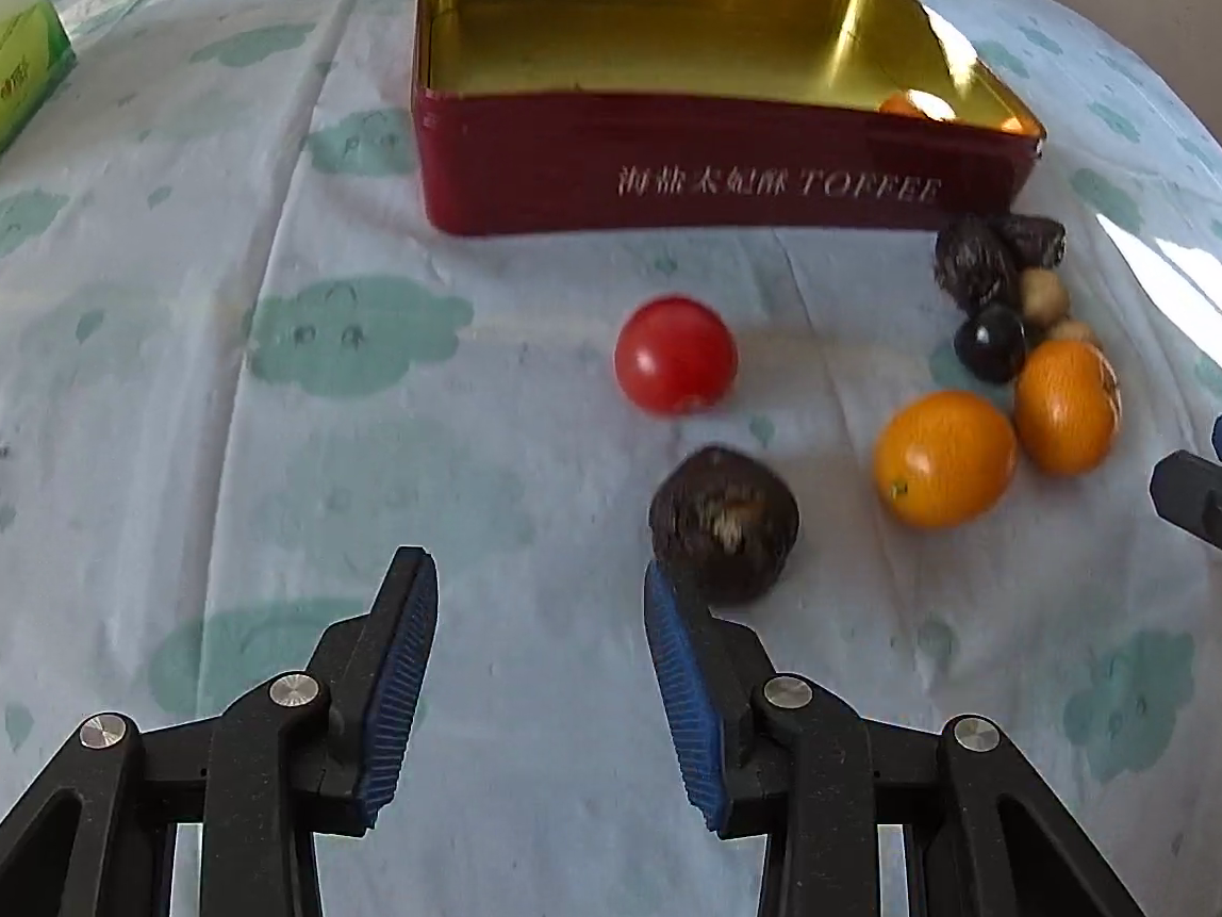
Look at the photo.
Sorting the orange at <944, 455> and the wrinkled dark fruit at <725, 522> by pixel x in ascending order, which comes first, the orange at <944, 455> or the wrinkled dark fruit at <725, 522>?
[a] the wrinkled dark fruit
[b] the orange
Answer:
a
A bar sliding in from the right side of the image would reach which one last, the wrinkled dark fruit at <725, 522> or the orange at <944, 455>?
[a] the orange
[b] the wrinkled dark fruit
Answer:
b
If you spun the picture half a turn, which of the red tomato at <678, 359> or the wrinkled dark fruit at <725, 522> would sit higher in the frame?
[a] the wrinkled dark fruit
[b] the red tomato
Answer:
a
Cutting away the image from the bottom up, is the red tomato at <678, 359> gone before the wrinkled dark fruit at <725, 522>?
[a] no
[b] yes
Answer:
a
